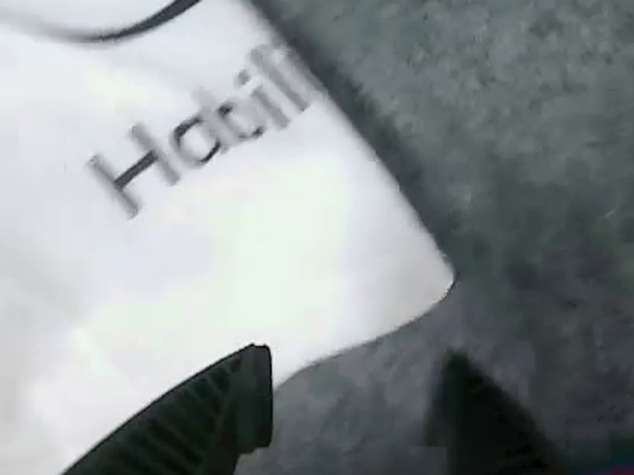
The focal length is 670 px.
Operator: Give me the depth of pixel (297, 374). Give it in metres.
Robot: 0.213 metres
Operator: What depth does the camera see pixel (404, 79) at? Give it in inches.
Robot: 7.5 inches
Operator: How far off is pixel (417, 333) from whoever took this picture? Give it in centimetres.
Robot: 21.3 centimetres
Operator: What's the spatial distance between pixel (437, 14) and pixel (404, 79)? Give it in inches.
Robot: 0.8 inches
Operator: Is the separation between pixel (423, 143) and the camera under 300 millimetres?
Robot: yes
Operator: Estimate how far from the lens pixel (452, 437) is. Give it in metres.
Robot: 0.101 metres
